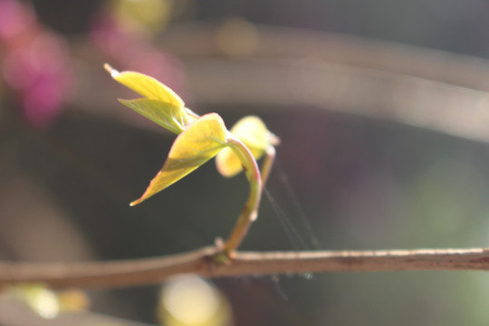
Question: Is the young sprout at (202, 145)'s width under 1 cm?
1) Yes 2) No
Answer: 2)

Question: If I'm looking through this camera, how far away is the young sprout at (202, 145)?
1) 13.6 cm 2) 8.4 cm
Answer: 1)

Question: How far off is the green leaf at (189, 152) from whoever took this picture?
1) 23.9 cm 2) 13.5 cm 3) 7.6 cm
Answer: 2)

